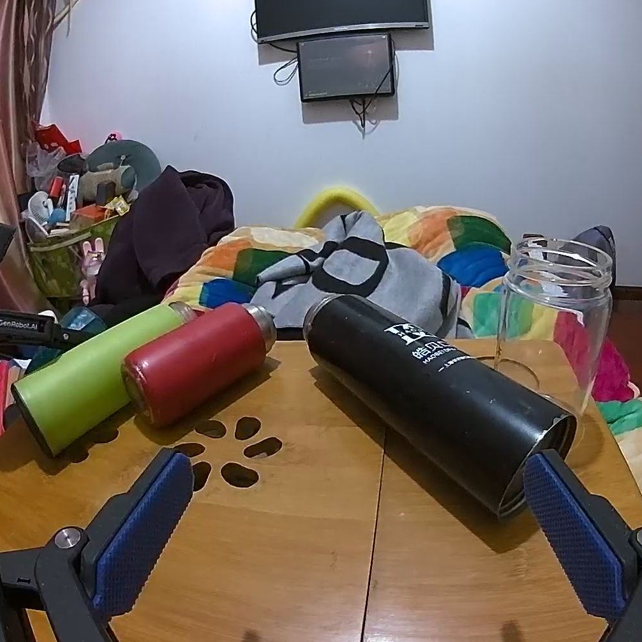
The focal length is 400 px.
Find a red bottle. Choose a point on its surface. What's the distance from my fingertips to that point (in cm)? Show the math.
Where the fingertips would meet: pixel (357, 453), depth ≈ 12.9 cm
Red bottle: pixel (201, 361), depth ≈ 27.2 cm
Forward = object depth − fingertip depth = 27.2 − 12.9 = 14.3 cm
Right of the fingertips ≈ -11.2 cm
Down from the fingertips ≈ -2.4 cm
Straight-line distance = √(forward² + right² + down²) = √(14.3² + (-11.2)² + (-2.4)²) = 18.3 cm
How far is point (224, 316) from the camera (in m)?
0.300
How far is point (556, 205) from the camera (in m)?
1.645
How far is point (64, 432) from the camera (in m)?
0.228
